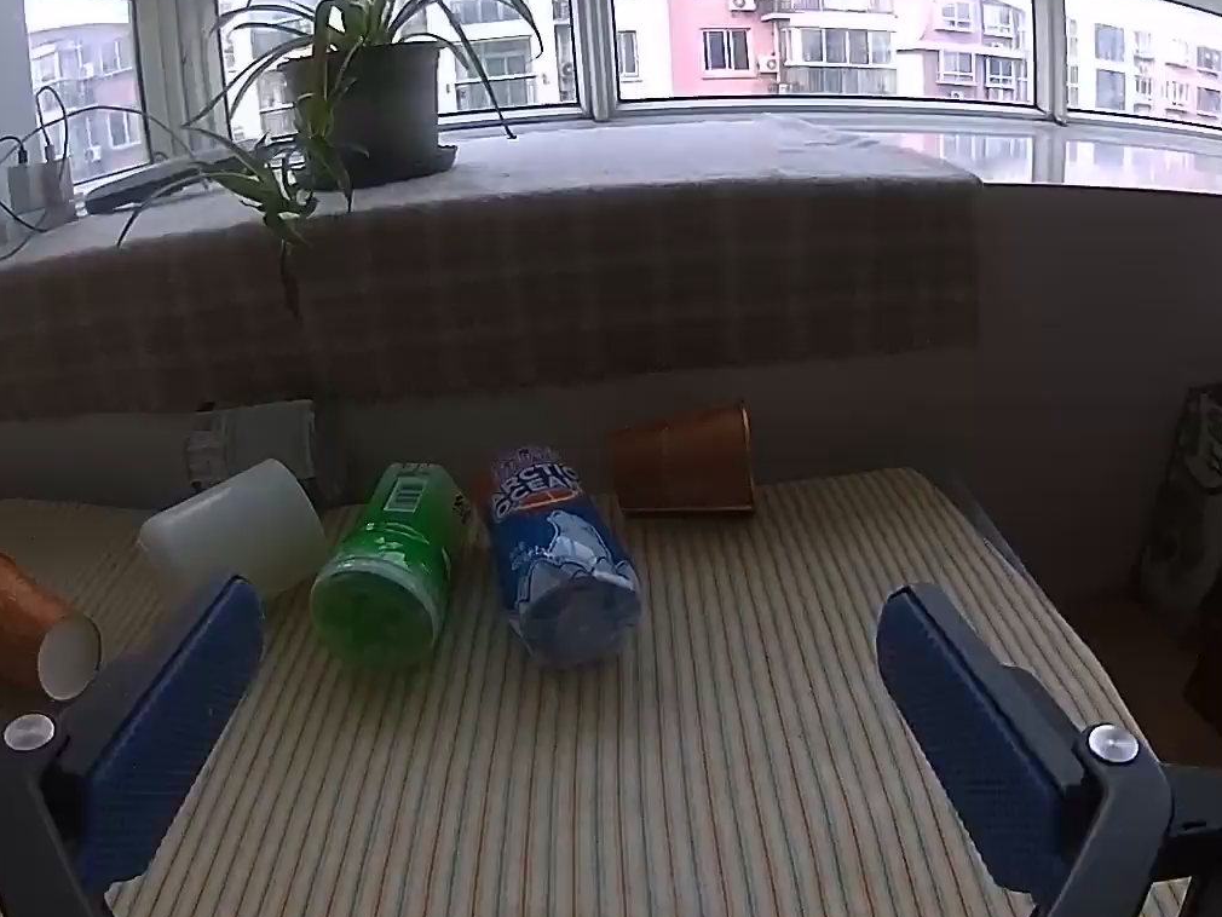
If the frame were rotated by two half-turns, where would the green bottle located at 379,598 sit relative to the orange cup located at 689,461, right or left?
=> left
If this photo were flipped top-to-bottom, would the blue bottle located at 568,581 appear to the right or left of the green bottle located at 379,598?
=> right
